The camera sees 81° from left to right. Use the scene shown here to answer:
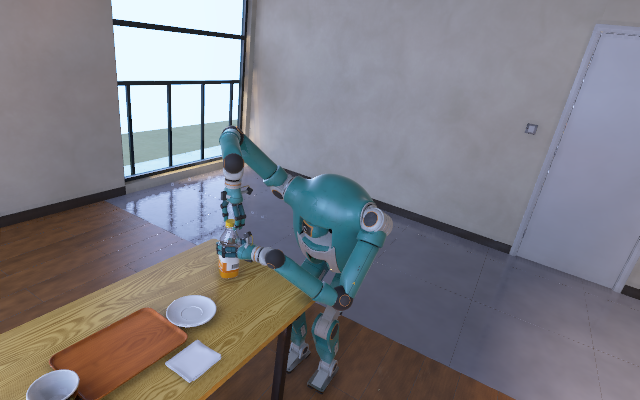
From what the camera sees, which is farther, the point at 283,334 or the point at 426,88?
the point at 426,88

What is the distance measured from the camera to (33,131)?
2.925 meters

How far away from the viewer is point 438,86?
3.605 meters

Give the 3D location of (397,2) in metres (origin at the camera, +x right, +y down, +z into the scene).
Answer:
(0.742, -1.892, 3.603)

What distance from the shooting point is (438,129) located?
12.175 ft

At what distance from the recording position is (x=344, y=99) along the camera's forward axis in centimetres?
416.8

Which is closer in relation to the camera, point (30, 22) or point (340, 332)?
point (340, 332)

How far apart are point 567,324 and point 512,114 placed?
1.771m

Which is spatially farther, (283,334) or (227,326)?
(283,334)

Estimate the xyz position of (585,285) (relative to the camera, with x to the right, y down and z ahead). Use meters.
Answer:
(2.324, 0.748, 3.293)

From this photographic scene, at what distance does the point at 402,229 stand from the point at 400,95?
4.479 ft

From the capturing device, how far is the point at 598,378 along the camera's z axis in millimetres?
2282

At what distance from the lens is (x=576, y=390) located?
85.47 inches

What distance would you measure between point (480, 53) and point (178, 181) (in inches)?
131.53

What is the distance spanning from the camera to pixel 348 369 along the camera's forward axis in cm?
209.5

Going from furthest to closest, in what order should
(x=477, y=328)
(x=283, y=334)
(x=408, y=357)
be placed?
(x=477, y=328), (x=408, y=357), (x=283, y=334)

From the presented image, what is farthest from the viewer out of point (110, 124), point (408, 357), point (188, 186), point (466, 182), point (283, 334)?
point (188, 186)

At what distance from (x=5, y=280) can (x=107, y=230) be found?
0.793 m

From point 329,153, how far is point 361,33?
133.9 cm

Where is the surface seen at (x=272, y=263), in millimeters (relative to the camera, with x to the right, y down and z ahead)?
(-170, 227, 1345)

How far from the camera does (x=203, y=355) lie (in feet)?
3.653

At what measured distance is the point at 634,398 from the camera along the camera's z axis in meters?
2.172

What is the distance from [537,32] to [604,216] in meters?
1.636
